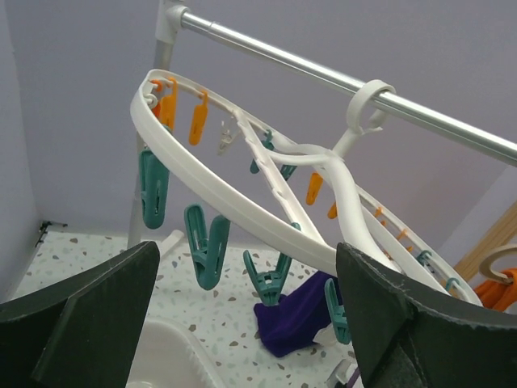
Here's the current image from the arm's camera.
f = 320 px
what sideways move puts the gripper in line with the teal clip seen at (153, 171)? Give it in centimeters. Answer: left: 6.7 centimeters
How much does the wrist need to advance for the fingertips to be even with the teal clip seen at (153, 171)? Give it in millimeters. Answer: 77 millimeters
